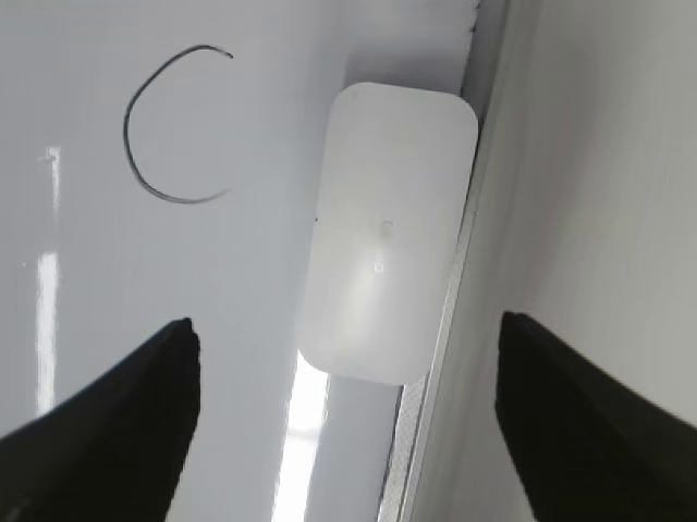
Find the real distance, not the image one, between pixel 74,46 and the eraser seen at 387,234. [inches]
Just about 6.7 in.

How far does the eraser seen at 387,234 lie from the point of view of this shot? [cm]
About 25.6 cm from the camera.

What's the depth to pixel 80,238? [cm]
That's 27.1 cm.

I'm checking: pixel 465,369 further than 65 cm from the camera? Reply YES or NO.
NO

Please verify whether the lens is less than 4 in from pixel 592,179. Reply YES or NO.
NO

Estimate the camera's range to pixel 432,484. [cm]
The camera is 28.9 cm from pixel 432,484.

